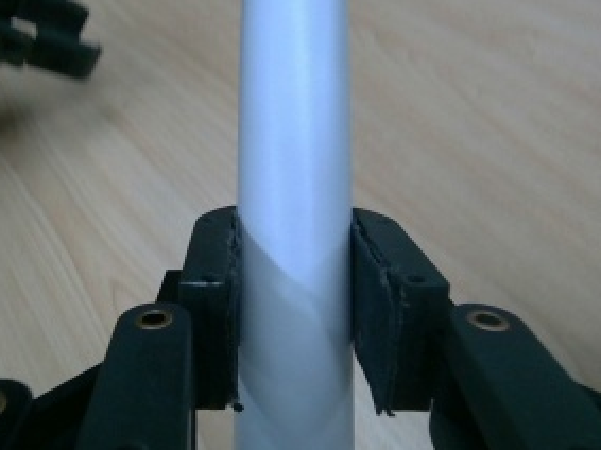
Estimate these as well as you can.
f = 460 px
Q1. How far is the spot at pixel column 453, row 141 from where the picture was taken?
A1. 26.2 centimeters

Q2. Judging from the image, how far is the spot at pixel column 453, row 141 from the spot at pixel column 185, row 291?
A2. 22.4 centimeters

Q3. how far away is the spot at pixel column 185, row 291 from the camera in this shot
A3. 7.1 centimeters

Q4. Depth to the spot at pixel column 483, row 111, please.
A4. 27.4 centimeters

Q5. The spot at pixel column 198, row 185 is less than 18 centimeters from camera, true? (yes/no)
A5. No

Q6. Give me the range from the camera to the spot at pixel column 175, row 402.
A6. 5.2 centimeters

